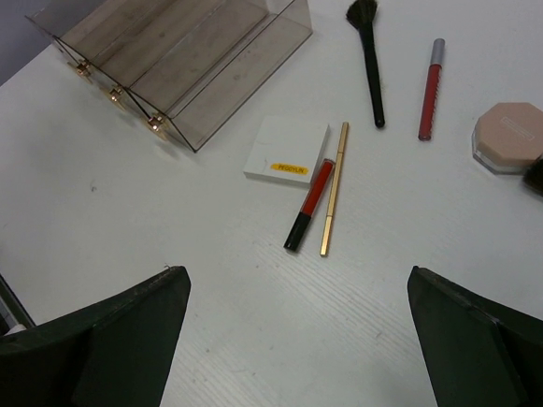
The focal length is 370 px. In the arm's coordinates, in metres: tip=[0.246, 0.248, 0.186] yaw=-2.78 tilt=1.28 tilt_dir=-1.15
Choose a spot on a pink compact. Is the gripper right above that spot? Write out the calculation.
Pink compact: pixel (513, 136)
Spot straight below the gripper: (337, 335)
Offset right in the image ≈ 0.168 m
Offset up in the image ≈ 0.165 m
Image right, in the arm's axes = (cos(yaw), sin(yaw)) = (cos(-2.78), sin(-2.78)) = (-0.935, -0.354)
Image up, in the arm's axes = (-sin(yaw), cos(yaw)) = (0.354, -0.935)
Move = offset right · image right + offset up · image up = 0.168 · (-0.935, -0.354) + 0.165 · (0.354, -0.935) = (-0.099, -0.214) m
New position = tip + move = (0.246, 0.248) + (-0.099, -0.214) = (0.147, 0.034) m
Length of the move = √((-0.099)² + (-0.214)²) = 0.236 m
Lined up (within 0.02 m)? 0.236 ≥ 0.02, so no
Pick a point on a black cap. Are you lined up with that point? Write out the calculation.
Black cap: pixel (298, 231)
Spot straight below the gripper: (337, 335)
Offset right in the image ≈ -0.031 m
Offset up in the image ≈ 0.095 m
Image right, in the arm's axes = (cos(yaw), sin(yaw)) = (cos(-2.78), sin(-2.78)) = (-0.935, -0.354)
Image up, in the arm's axes = (-sin(yaw), cos(yaw)) = (0.354, -0.935)
Move = offset right · image right + offset up · image up = -0.031 · (-0.935, -0.354) + 0.095 · (0.354, -0.935) = (0.063, -0.078) m
New position = tip + move = (0.246, 0.248) + (0.063, -0.078) = (0.309, 0.170) m
Length of the move = √(0.063² + (-0.078)²) = 0.100 m
Lined up (within 0.02 m)? 0.100 ≥ 0.02, so no
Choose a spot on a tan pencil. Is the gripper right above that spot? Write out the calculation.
Tan pencil: pixel (334, 187)
Spot straight below the gripper: (337, 335)
Offset right in the image ≈ 0.003 m
Offset up in the image ≈ 0.142 m
Image right, in the arm's axes = (cos(yaw), sin(yaw)) = (cos(-2.78), sin(-2.78)) = (-0.935, -0.354)
Image up, in the arm's axes = (-sin(yaw), cos(yaw)) = (0.354, -0.935)
Move = offset right · image right + offset up · image up = 0.003 · (-0.935, -0.354) + 0.142 · (0.354, -0.935) = (0.047, -0.134) m
New position = tip + move = (0.246, 0.248) + (0.047, -0.134) = (0.293, 0.114) m
Length of the move = √(0.047² + (-0.134)²) = 0.142 m
Lined up (within 0.02 m)? 0.142 ≥ 0.02, so no
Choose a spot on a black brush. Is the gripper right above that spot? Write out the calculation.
Black brush: pixel (367, 56)
Spot straight below the gripper: (337, 335)
Offset right in the image ≈ 0.049 m
Offset up in the image ≈ 0.304 m
Image right, in the arm's axes = (cos(yaw), sin(yaw)) = (cos(-2.78), sin(-2.78)) = (-0.935, -0.354)
Image up, in the arm's axes = (-sin(yaw), cos(yaw)) = (0.354, -0.935)
Move = offset right · image right + offset up · image up = 0.049 · (-0.935, -0.354) + 0.304 · (0.354, -0.935) = (0.062, -0.302) m
New position = tip + move = (0.246, 0.248) + (0.062, -0.302) = (0.308, -0.054) m
Length of the move = √(0.062² + (-0.302)²) = 0.308 m
Lined up (within 0.02 m)? 0.308 ≥ 0.02, so no
